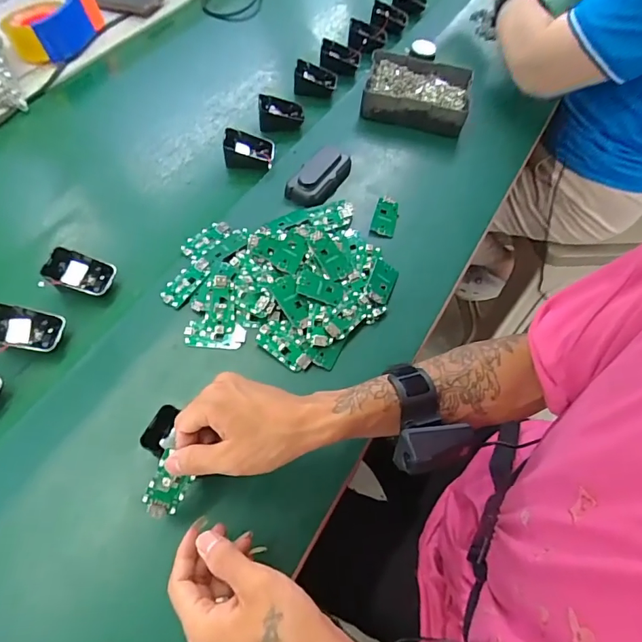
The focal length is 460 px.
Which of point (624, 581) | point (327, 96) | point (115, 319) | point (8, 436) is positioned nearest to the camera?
point (624, 581)

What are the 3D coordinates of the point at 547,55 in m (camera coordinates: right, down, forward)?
(0.345, -0.404, 0.695)

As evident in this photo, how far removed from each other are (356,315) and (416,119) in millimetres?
374

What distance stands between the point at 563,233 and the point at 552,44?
34.6cm

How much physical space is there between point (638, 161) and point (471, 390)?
2.081 ft

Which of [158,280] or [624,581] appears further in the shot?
[158,280]

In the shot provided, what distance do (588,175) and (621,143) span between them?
0.109 metres

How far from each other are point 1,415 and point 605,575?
0.507 metres

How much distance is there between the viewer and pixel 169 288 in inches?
20.41

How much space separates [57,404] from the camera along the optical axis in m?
0.456

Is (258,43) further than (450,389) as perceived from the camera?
Yes

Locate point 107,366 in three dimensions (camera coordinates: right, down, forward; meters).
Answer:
(-0.225, 0.048, 0.479)

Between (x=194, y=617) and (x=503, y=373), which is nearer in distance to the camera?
(x=194, y=617)

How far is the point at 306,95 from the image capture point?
28.81 inches

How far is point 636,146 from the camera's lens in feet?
2.430

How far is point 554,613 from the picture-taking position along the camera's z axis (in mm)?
286

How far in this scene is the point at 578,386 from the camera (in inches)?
14.57

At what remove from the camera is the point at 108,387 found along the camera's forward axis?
1.539ft

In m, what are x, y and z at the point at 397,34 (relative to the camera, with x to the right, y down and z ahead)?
(0.143, -0.537, 0.853)

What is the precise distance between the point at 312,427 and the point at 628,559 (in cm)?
20.8

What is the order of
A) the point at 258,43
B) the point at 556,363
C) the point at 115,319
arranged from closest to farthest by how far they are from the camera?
1. the point at 556,363
2. the point at 115,319
3. the point at 258,43

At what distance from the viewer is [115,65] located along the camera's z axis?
2.662ft

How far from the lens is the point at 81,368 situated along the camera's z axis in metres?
0.480
